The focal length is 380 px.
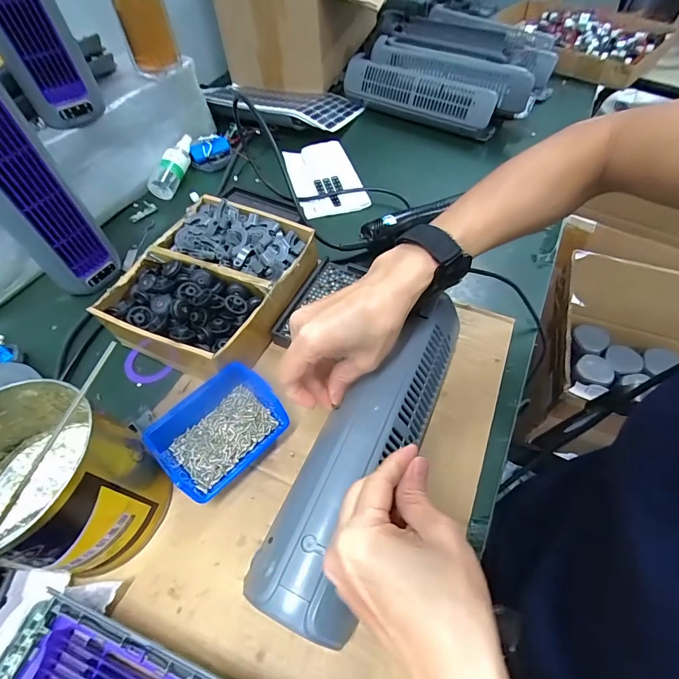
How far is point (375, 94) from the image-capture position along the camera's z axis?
0.743 metres

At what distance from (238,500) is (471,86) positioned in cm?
75.5

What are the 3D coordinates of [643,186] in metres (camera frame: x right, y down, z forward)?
(0.229, -0.115, 0.282)

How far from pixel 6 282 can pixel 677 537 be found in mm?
689

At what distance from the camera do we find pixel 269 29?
2.386ft

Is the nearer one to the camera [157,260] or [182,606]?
[182,606]

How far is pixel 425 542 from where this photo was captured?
192 millimetres

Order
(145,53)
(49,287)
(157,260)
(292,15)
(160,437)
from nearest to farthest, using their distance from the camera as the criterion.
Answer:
(160,437) < (157,260) < (49,287) < (145,53) < (292,15)

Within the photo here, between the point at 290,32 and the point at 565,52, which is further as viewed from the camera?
the point at 565,52

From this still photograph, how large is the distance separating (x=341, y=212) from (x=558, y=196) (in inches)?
13.41

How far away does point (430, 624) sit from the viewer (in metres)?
0.172

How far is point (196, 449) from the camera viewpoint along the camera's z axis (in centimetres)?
35.9

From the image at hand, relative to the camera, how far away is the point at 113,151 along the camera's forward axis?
1.877 feet

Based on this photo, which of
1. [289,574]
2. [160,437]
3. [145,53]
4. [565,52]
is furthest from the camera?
[565,52]

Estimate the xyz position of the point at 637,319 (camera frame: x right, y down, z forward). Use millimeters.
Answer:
(673, -46, 848)

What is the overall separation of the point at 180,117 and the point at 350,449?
25.21 inches

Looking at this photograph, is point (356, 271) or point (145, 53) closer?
point (356, 271)

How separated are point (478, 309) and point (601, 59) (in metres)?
0.804

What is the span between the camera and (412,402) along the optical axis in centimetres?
32.4

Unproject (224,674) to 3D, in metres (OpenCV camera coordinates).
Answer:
(-0.085, 0.246, 0.276)

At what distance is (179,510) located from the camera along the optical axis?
0.338 meters

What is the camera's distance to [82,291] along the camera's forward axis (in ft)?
1.628

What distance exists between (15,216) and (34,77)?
0.200 metres
